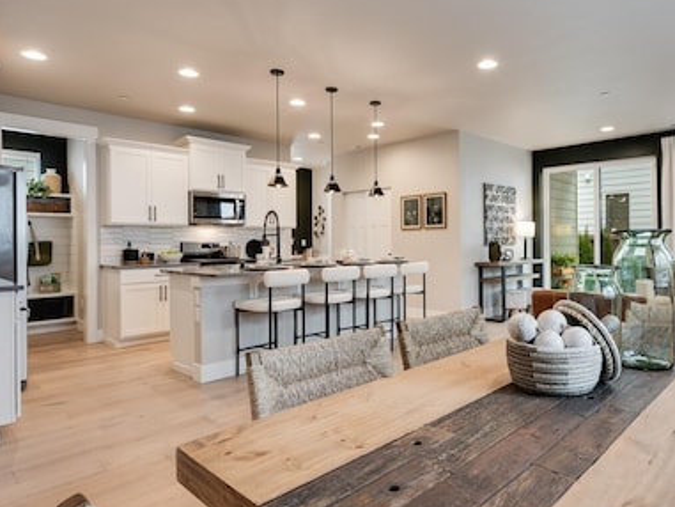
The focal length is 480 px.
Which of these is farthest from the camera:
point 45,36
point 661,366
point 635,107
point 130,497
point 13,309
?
point 635,107

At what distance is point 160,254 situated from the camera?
642cm

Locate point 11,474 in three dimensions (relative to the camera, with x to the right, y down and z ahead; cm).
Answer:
(-162, 111, 266)

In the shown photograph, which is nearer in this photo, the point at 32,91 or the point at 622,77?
the point at 622,77

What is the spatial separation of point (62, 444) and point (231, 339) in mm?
1535

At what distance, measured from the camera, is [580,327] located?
1.27 m

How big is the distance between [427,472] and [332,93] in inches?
180

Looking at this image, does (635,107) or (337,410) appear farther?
(635,107)

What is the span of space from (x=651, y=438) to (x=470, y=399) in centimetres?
40

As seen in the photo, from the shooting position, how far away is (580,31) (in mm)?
3339

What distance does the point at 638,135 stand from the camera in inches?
259

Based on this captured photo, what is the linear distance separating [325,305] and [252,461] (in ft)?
12.4

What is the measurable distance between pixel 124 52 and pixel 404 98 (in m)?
2.59

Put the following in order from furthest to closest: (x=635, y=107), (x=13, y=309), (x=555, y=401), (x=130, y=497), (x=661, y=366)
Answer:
(x=635, y=107) → (x=13, y=309) → (x=130, y=497) → (x=661, y=366) → (x=555, y=401)

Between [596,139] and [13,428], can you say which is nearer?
[13,428]

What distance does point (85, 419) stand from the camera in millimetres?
3401

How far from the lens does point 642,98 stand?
486cm

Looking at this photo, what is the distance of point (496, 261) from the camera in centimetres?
658

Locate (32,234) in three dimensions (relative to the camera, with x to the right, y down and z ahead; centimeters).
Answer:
(-399, -25, 698)

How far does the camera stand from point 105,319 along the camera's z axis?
6.05 meters

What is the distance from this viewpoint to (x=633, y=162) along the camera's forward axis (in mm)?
6717

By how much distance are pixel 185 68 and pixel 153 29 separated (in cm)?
76

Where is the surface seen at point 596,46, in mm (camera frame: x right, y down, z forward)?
(2079, -1650, 3609)
